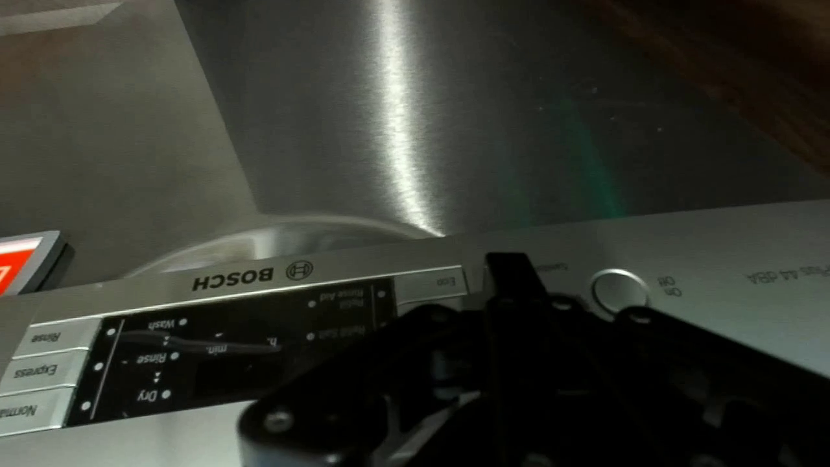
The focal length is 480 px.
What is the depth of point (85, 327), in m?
0.192
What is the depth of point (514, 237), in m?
0.212
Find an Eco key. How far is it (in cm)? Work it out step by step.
Position in the image: (431, 283)
Endpoints: (395, 290), (465, 280)
Size in the image = sqrt((465 - 395)**2 + (290 - 280)**2) = 71 px
Physical size ~ 2.9 cm
Distance = focal length * physical size / size in the image = 480 * 2.9 / 71 = 19.6 cm
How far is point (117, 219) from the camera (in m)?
0.275
